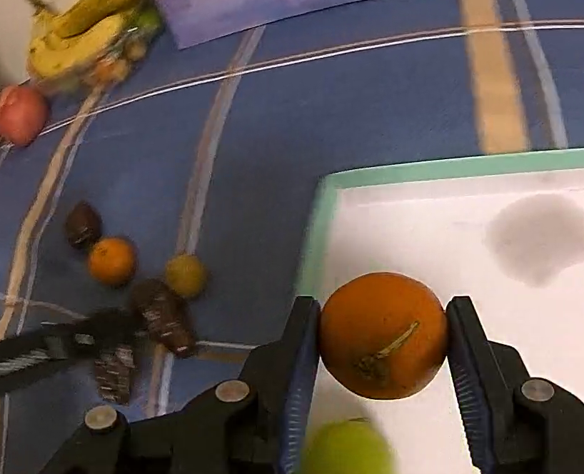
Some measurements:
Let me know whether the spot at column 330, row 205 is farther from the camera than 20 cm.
yep
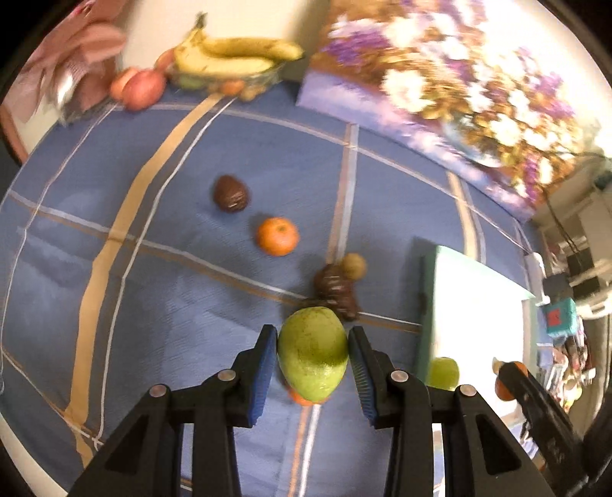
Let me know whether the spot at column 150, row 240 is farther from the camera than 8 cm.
yep
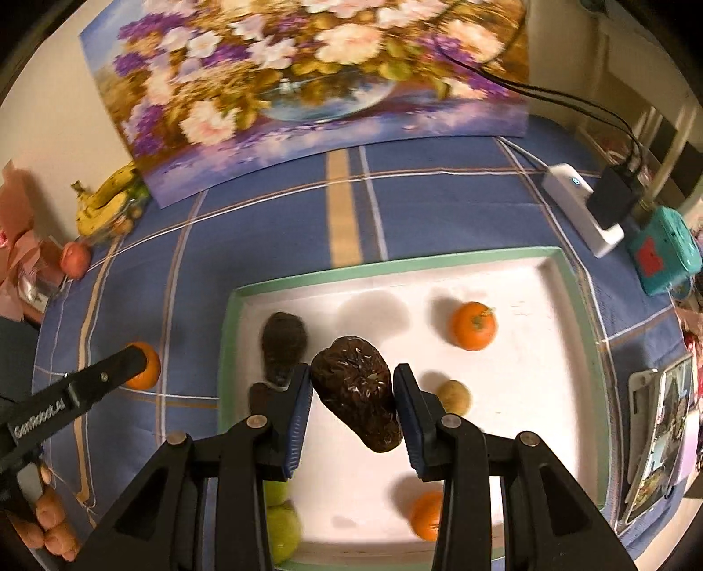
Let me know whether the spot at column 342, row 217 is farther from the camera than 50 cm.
nope
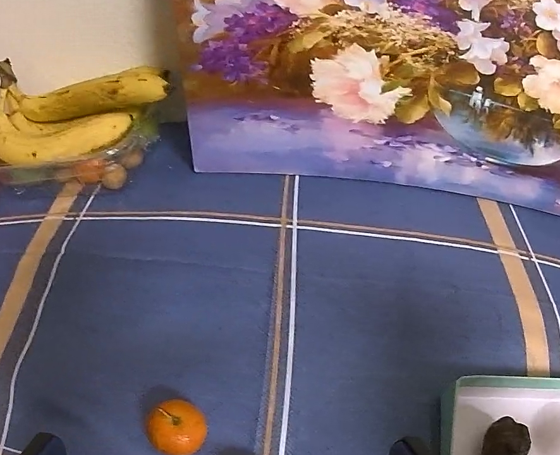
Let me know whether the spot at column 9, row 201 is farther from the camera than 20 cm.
yep
